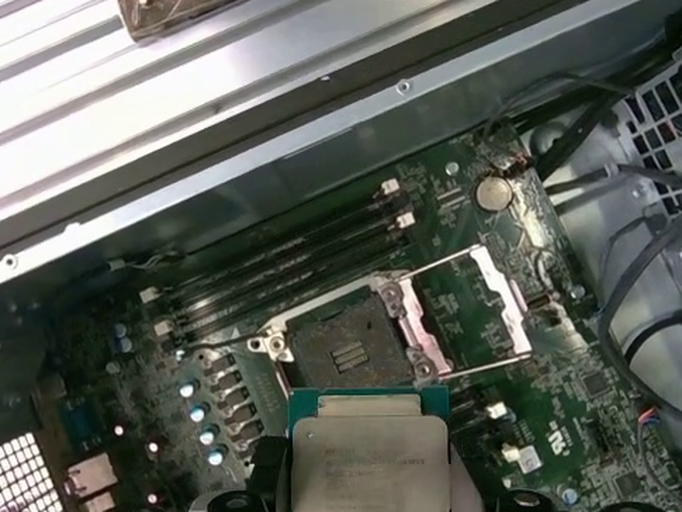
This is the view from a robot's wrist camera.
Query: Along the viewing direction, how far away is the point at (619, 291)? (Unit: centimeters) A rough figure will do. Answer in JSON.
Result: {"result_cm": 28}
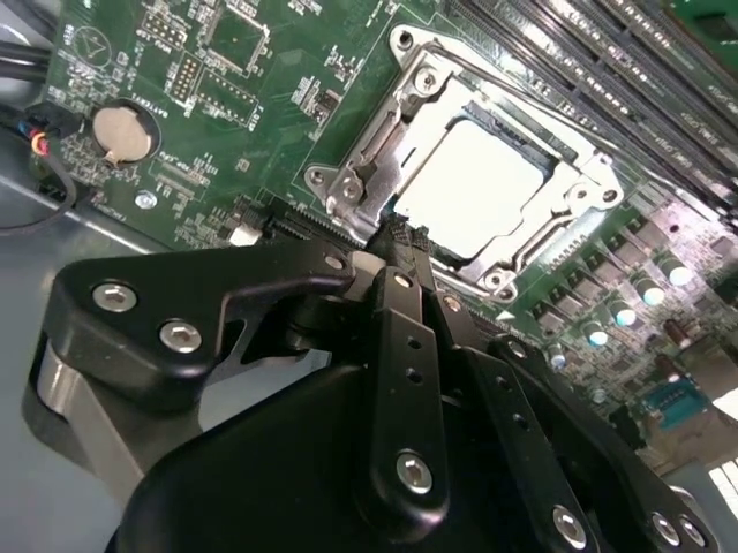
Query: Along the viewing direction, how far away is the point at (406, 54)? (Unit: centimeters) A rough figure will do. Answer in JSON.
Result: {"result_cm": 14}
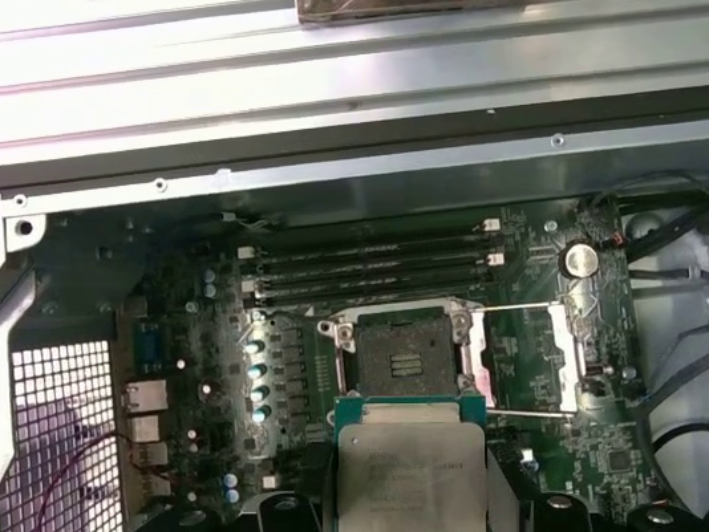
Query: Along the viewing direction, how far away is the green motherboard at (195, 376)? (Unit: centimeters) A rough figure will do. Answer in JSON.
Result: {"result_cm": 33}
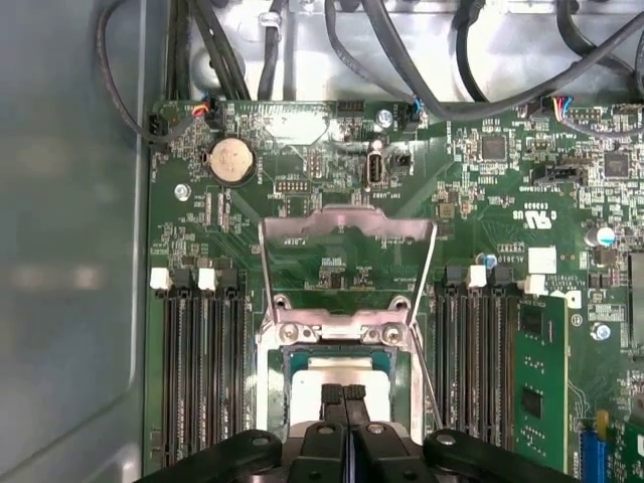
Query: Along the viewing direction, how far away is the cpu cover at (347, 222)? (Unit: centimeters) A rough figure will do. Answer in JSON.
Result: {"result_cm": 18}
